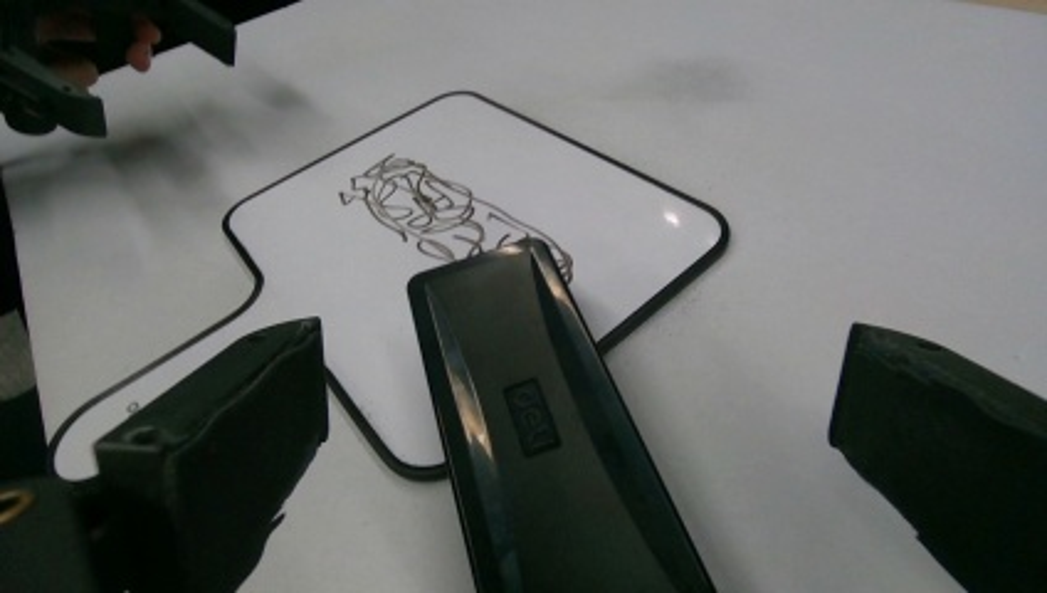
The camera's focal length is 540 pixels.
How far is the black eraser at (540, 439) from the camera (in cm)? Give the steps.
Actual size ≈ 4.7 cm
Opposite edges: (450, 468), (627, 413)
Apparent size = √((627 − 450)² + (468 − 413)²) = 185 px
Depth = focal length × actual size / apparent size = 540 × 4.7 / 185 = 13.7 cm
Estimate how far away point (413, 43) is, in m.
0.406
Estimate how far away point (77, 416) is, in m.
0.203
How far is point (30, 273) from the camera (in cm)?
28.4
